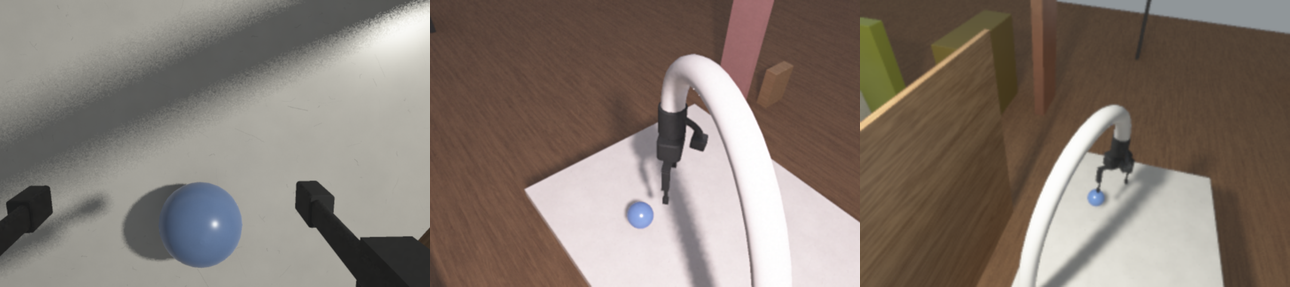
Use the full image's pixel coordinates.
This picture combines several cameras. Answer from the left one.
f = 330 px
Query: How far to the side of the end effector does the ball near (200,224) lie? Answer in cm.
Result: 1.3 centimetres to the right to line up with the ball near (200,224).
Query: Does the TCP fall short of the ball near (200,224) after 5.2 centimetres along its heading? Return a boolean.
Result: True
Query: In the eye-in-hand camera, how far vertically is the ball near (200,224) from the gripper's approach line? Answer in cm.
Result: A correction of 5.5 centimetres down.
